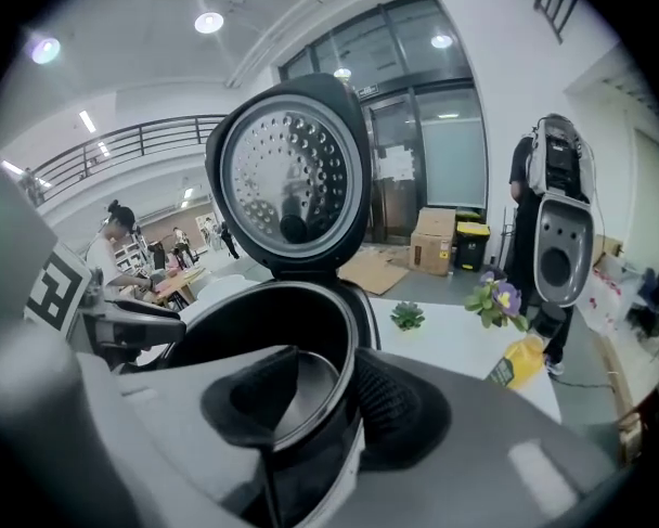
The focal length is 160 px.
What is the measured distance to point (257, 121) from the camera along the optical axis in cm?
17.0

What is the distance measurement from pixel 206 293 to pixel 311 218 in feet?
2.506

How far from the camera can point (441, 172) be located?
1.932 m

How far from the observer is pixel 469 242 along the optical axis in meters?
1.576

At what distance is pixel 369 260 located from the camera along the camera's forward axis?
242.2 centimetres

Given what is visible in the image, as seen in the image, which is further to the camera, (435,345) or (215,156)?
(435,345)

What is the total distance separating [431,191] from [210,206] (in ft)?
26.352

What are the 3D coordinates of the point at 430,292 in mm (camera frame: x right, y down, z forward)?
(1058, 289, 1540)

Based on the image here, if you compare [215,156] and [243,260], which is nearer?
[215,156]

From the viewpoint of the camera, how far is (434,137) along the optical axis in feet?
5.768

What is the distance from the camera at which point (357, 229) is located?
20.8 centimetres

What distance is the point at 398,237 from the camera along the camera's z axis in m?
2.780

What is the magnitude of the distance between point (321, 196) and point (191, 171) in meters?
4.521

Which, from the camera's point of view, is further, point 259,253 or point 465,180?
point 465,180

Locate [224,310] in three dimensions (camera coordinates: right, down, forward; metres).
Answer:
(-0.119, 0.052, 0.163)

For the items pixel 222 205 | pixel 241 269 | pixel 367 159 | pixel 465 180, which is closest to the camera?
pixel 367 159

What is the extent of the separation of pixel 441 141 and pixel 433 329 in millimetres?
2702

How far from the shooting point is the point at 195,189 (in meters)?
3.866

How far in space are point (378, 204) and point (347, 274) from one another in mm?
1478

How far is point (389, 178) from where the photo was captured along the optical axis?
242.9cm

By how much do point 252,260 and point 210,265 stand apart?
6.629 ft

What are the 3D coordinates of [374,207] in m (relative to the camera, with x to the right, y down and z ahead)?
(0.810, -1.019, 2.822)

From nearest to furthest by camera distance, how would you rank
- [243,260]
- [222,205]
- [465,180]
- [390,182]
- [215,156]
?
[215,156] → [222,205] → [465,180] → [390,182] → [243,260]
